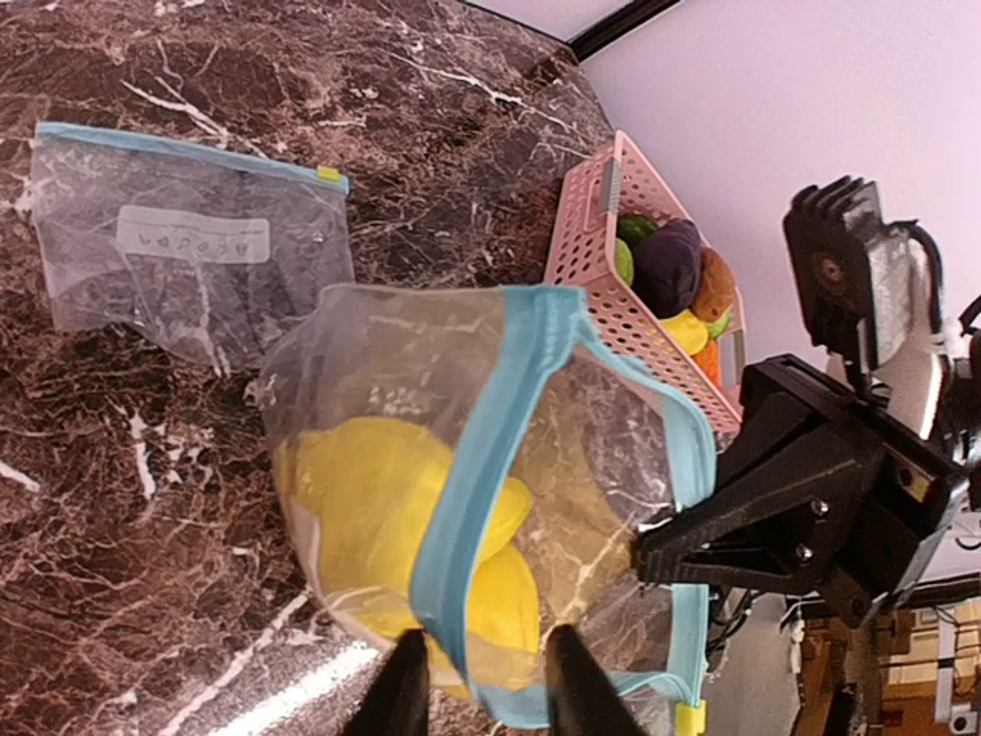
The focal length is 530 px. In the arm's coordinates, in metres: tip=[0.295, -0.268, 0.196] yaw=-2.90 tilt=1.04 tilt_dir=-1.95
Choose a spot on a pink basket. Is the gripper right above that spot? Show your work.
Pink basket: pixel (618, 180)
Where the gripper would land: (216, 585)
Gap right in the picture ≈ 0.261 m
Gap up in the picture ≈ 0.328 m
Picture right, in the arm's axes = (cos(yaw), sin(yaw)) = (cos(-2.90), sin(-2.90)) = (-0.971, -0.239)
Picture up, in the arm's axes = (-sin(yaw), cos(yaw)) = (0.239, -0.971)
Move = gap right × picture right + gap up × picture up = 0.261 × (-0.971, -0.239) + 0.328 × (0.239, -0.971) = (-0.175, -0.381) m
Target = tip + move = (0.295, -0.268) + (-0.175, -0.381) = (0.120, -0.649) m
Distance to move = √((-0.175)² + (-0.381)²) = 0.419 m
Lined up (within 0.02 m)? 0.419 ≥ 0.02, so no
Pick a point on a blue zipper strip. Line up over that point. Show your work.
Blue zipper strip: pixel (100, 137)
Where the gripper would land: (216, 585)
Gap right in the picture ≈ -0.112 m
Gap up in the picture ≈ 0.215 m
Picture right, in the arm's axes = (cos(yaw), sin(yaw)) = (cos(-2.90), sin(-2.90)) = (-0.971, -0.239)
Picture up, in the arm's axes = (-sin(yaw), cos(yaw)) = (0.239, -0.971)
Move = gap right × picture right + gap up × picture up = -0.112 × (-0.971, -0.239) + 0.215 × (0.239, -0.971) = (0.160, -0.182) m
Target = tip + move = (0.295, -0.268) + (0.160, -0.182) = (0.455, -0.450) m
Distance to move = √(0.160² + (-0.182)²) = 0.242 m
Lined up already (within 0.02 m)? 0.242 ≥ 0.02, so no
